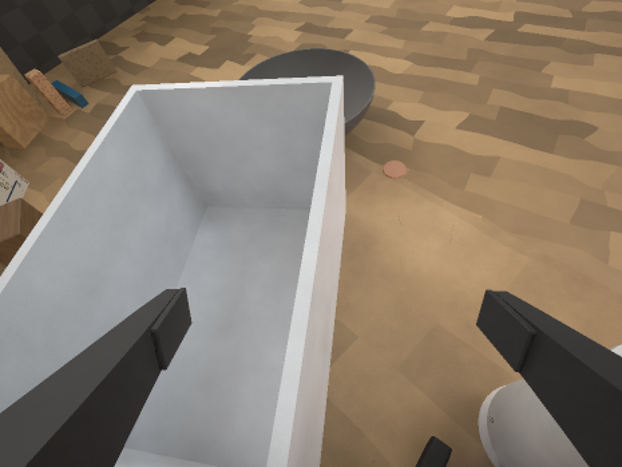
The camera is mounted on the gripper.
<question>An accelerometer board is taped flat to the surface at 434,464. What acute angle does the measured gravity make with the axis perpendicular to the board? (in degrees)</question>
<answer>1</answer>
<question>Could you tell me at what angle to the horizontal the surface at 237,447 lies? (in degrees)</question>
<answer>0</answer>
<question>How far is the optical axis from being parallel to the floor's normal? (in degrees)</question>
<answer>35</answer>
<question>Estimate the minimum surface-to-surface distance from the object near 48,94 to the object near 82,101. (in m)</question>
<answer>0.010</answer>
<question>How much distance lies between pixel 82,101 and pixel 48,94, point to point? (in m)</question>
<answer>0.038</answer>
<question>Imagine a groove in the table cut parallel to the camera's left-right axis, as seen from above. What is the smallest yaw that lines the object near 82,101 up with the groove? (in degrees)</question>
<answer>38</answer>
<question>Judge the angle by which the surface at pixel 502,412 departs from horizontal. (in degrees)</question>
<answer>90</answer>
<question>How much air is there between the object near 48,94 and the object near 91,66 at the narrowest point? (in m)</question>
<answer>0.048</answer>
